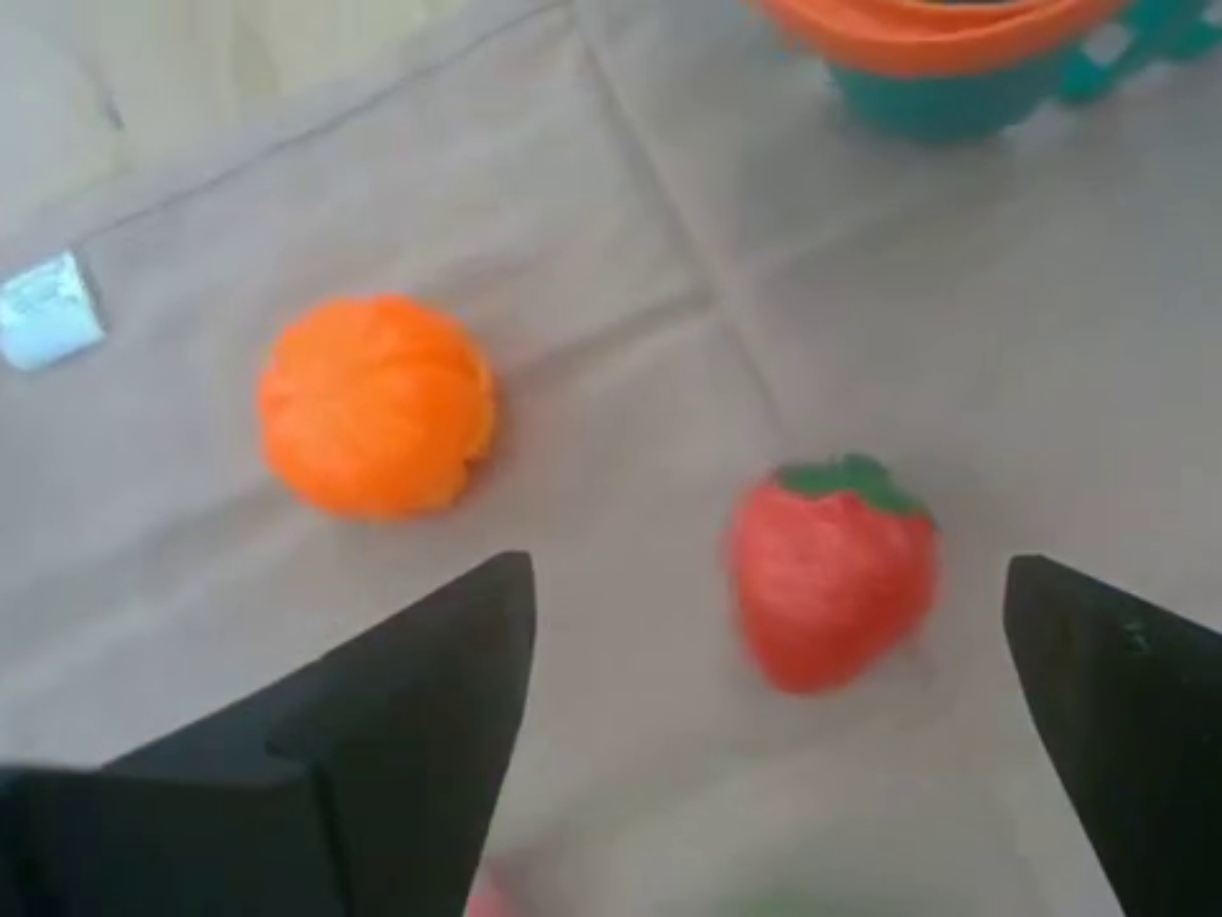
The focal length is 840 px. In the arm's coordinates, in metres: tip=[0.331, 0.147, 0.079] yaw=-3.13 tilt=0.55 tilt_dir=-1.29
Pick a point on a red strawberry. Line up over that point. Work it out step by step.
Red strawberry: at (833, 571)
Where the gripper would land: (809, 600)
Gap right in the picture ≈ 0.004 m
Gap up in the picture ≈ 0.005 m
Picture right, in the arm's axes = (cos(yaw), sin(yaw)) = (cos(-3.13), sin(-3.13)) = (-1.000, -0.012)
Picture up, in the arm's axes = (-sin(yaw), cos(yaw)) = (0.012, -1.000)
Move = gap right · picture right + gap up · picture up = 0.004 · (-1.000, -0.012) + 0.005 · (0.012, -1.000) = (-0.004, -0.005) m
New position = tip + move = (0.331, 0.147) + (-0.004, -0.005) = (0.327, 0.142) m
Length of the move = √((-0.004)² + (-0.005)²) = 0.006 m
Lined up to begin with (within 0.02 m)? 0.006 < 0.02, so yes
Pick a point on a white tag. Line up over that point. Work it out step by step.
White tag: at (44, 309)
Where the gripper would land: (809, 600)
Gap right in the picture ≈ -0.211 m
Gap up in the picture ≈ 0.079 m
Picture right, in the arm's axes = (cos(yaw), sin(yaw)) = (cos(-3.13), sin(-3.13)) = (-1.000, -0.012)
Picture up, in the arm's axes = (-sin(yaw), cos(yaw)) = (0.012, -1.000)
Move = gap right · picture right + gap up · picture up = -0.211 · (-1.000, -0.012) + 0.079 · (0.012, -1.000) = (0.212, -0.076) m
New position = tip + move = (0.331, 0.147) + (0.212, -0.076) = (0.543, 0.071) m
Length of the move = √(0.212² + (-0.076)²) = 0.225 m
Lined up to begin with (within 0.02 m)? 0.225 ≥ 0.02, so no
